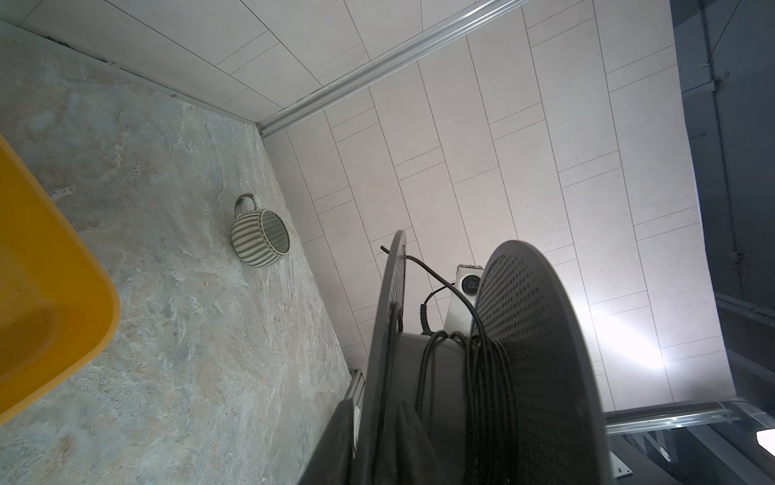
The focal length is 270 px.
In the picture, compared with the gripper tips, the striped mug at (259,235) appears higher.
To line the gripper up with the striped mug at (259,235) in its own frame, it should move 19.6 centimetres left and 9.2 centimetres down.
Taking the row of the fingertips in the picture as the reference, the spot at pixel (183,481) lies below it.
